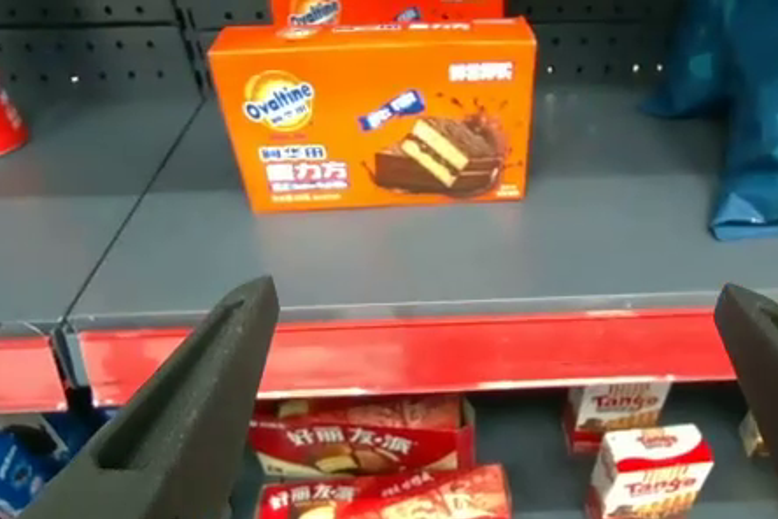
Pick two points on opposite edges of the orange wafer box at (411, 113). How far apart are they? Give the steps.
Physical size ≈ 17.8 cm
Edges: (225, 120), (531, 110)
Size in pixels = √((531 − 225)² + (120 − 110)²) = 306 px
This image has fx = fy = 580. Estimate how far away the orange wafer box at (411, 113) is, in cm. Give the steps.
Depth = focal length × physical size ÷ size in pixels = 580 × 17.8 ÷ 306 = 33.7 cm
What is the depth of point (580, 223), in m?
0.372
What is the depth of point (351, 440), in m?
0.621
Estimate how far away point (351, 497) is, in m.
0.553
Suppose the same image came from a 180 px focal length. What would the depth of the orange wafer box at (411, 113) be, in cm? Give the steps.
Depth = focal length × physical size ÷ size in pixels = 180 × 17.8 ÷ 306 = 10.5 cm
